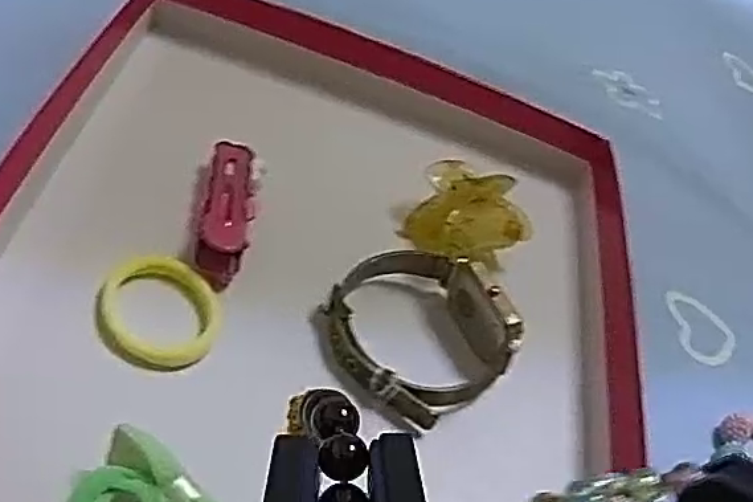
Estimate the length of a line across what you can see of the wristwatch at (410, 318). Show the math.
Real size ≈ 6.0 cm
Edges: (357, 265), (482, 391)
Apparent size = √((482 - 357)² + (391 - 265)²) = 177 px
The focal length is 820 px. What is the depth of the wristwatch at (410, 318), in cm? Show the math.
Depth = focal length × real size / apparent size = 820 × 6.0 / 177 = 27.8 cm
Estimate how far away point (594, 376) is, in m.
0.281
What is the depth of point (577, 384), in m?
0.284
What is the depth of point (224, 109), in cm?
31.8
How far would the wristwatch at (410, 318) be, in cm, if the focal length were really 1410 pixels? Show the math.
Depth = focal length × real size / apparent size = 1410 × 6.0 / 177 = 47.8 cm
